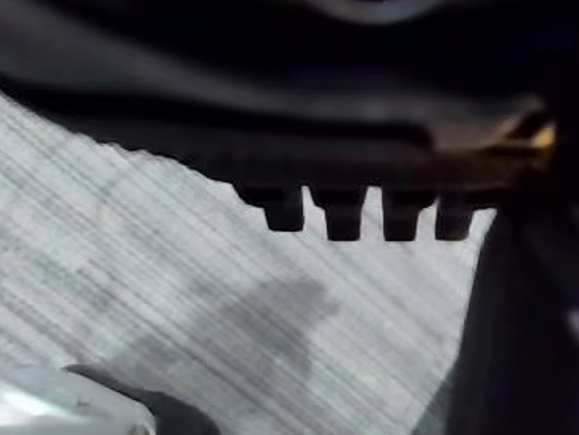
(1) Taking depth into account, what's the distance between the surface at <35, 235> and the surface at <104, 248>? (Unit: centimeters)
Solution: 7.0
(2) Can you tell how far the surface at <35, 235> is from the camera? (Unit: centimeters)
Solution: 59.6
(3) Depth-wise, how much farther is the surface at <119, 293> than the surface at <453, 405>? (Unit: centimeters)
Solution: 53.5
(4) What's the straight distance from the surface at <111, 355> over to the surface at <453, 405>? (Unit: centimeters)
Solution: 58.6
